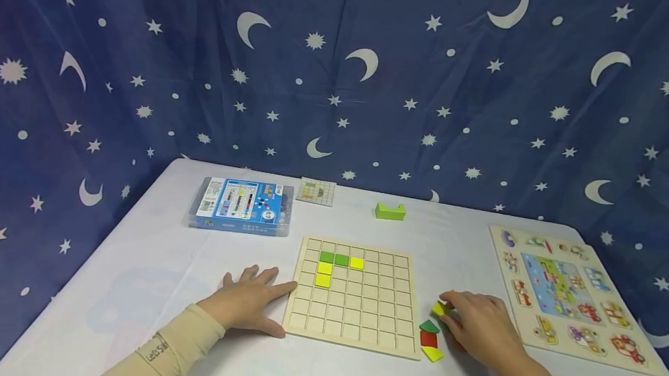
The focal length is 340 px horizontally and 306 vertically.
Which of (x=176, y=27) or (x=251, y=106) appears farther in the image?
(x=251, y=106)

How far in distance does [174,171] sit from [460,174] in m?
0.678

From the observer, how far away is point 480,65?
0.645 m

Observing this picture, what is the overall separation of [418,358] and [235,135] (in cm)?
59.8

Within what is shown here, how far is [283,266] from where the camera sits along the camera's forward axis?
0.640 meters

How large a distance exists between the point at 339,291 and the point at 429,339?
6.53 inches

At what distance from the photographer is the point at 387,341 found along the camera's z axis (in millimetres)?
568

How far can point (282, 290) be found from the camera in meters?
0.575

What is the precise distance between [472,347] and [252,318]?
1.029 ft

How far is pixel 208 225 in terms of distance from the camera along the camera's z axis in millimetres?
667

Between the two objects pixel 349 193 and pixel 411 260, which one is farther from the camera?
pixel 349 193

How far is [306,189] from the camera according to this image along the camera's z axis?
827 mm

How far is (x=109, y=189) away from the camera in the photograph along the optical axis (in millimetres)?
615

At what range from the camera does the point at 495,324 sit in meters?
0.519

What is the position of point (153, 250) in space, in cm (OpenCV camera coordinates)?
(-33.5, 12.8, 60.8)

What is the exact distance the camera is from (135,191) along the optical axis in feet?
2.321

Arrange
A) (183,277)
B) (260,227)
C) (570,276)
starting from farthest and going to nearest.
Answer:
1. (570,276)
2. (260,227)
3. (183,277)

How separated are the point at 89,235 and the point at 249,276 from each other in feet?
0.987

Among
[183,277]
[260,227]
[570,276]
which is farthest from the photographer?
[570,276]

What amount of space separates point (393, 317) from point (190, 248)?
0.388m

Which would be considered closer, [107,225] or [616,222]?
[107,225]

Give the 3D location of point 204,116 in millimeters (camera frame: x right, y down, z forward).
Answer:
(-289, -176, 729)

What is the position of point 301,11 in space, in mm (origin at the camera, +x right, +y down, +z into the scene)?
(-56, -327, 561)
